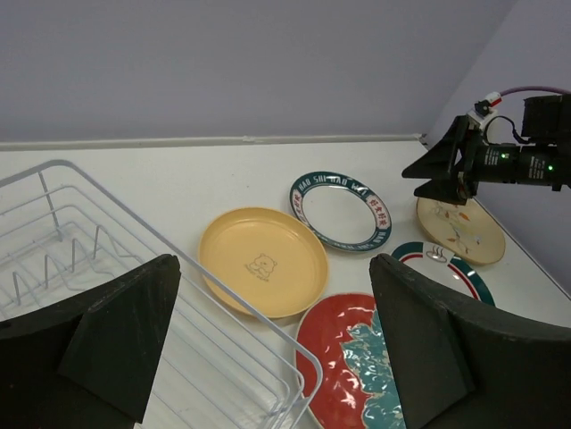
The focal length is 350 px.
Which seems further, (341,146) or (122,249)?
(341,146)

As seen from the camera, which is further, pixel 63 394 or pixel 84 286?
pixel 84 286

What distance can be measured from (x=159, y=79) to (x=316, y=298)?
44.9 centimetres

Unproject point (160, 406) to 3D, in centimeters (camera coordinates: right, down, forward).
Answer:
(-13.7, 20.0, 37.1)

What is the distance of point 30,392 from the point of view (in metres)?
0.064

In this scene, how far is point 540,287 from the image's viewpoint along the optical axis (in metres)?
0.681

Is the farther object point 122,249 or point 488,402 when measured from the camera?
point 122,249

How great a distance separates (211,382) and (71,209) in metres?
0.322

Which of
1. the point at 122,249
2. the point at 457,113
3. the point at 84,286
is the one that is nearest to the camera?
the point at 84,286

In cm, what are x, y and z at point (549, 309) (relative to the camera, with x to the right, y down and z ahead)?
(48.7, 16.8, 64.4)

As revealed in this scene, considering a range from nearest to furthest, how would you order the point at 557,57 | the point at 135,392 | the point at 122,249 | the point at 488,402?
the point at 488,402 → the point at 135,392 → the point at 122,249 → the point at 557,57

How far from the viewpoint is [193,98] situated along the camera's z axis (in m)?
0.646

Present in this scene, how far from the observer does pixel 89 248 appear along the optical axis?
1.551 feet

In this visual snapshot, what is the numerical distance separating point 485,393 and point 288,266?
18.84 inches

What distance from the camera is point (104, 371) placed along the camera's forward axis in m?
0.089

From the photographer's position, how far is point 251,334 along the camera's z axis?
16.95 inches

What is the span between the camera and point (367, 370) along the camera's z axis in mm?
457

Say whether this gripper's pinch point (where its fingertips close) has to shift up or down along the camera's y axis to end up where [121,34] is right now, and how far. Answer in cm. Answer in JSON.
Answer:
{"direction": "up", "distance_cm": 29.4}

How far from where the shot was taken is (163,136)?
68.3cm

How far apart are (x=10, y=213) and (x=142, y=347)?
498 millimetres

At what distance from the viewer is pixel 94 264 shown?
458 mm

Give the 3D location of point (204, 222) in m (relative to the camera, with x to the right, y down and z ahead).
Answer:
(-0.133, 0.005, 0.558)

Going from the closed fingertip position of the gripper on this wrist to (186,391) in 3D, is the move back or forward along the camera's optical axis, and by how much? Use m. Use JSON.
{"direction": "forward", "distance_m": 0.238}

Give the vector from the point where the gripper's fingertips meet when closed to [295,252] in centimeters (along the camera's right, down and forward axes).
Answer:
(1.8, 3.6, 41.1)

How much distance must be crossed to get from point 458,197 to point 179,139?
0.522 meters

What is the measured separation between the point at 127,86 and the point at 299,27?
0.314 meters

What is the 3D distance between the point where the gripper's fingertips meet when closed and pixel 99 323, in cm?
7.6
